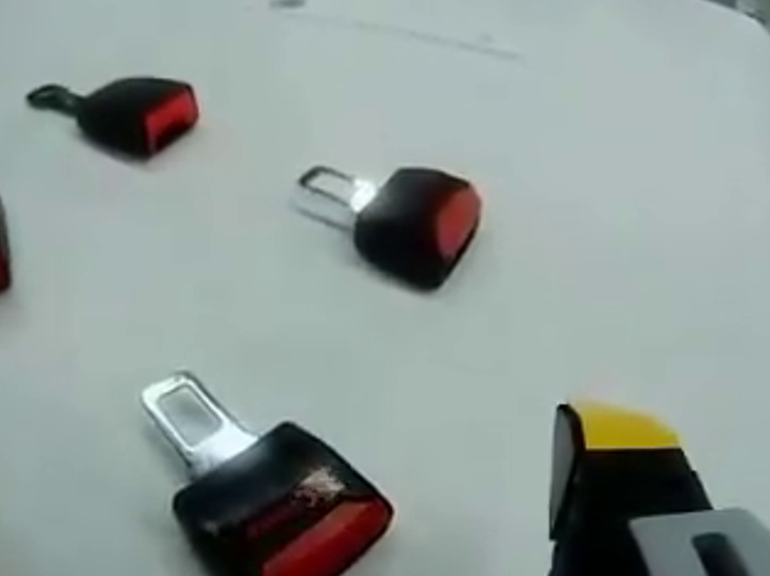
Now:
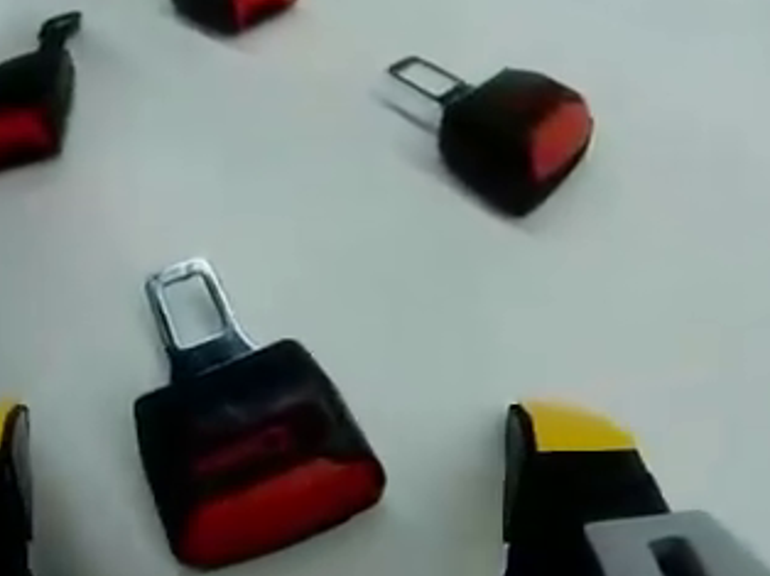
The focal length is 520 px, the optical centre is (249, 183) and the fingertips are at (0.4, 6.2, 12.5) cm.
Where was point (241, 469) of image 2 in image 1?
[285, 525]
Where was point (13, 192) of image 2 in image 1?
out of view
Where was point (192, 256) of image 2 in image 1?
[175, 370]
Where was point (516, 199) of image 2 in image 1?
[427, 278]
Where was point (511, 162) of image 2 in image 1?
[420, 248]
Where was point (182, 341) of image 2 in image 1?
[190, 444]
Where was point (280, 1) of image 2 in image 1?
[185, 122]
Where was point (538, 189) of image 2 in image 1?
[444, 267]
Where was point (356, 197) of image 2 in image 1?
[294, 297]
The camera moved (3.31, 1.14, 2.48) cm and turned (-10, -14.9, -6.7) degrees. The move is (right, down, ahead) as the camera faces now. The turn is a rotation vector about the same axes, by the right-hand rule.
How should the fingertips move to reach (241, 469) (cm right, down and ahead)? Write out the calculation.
In image 1: (285, 525)
Lens distortion: large, but it has little effect on this depth
Without the rotation = (285, 525) rotated by (10, 14.9, 6.7) degrees = (382, 427)
Parallax in x = 382 - 241 = 141 px
Pixels from centre = 382 - 249 = 133 px
Depth = (focal length · move right - pixels from centre · move ahead) / parallax = (520 · 3.31 - 133 · 2.48) / 141 = (1721.2 - 329.84) / 141 = 1391.36 / 141 = 9.9 cm
Right of the camera ≈ -0.2 cm
Down from the camera ≈ 6.1 cm
From the fingertips = (right, down, depth) - fingertips = (-0.2, 6.1, 9.9) - (0.4, 6.2, 12.5) = (-0.6, -0.1, -2.6) cm
Between the fingers? maybe
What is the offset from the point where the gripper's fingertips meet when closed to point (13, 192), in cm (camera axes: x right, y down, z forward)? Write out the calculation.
In image 1: out of view, so can't triangulate
Depth by eye ≈ 21.7 cm
Right of the camera ≈ -10.6 cm
Down from the camera ≈ 0.4 cm
From the fingertips = (right, down, depth) - fingertips = (-10.6, 0.4, 21.7) - (0.4, 6.2, 12.5) = (-11.0, -5.8, 9.2) cm
Between the fingers? no
